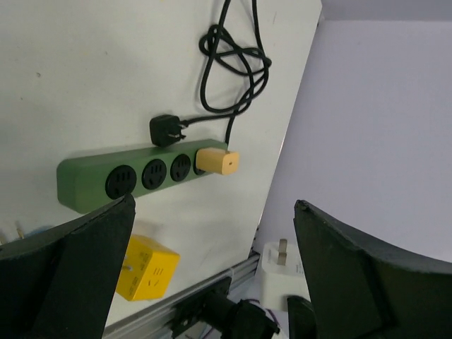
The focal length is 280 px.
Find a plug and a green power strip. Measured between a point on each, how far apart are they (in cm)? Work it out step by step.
Plug: pixel (165, 127), depth: about 32.4 cm
Green power strip: pixel (90, 181), depth: about 24.7 cm
Difference across the image: about 8.0 cm
Depth difference = 32.4 - 24.7 = 7.7 cm
Total distance = sqrt(difference across the image^2 + depth difference^2) = sqrt(8.0^2 + 7.7^2) = 11.1 cm
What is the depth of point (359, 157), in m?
0.722
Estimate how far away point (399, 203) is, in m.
0.673
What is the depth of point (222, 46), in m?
0.401
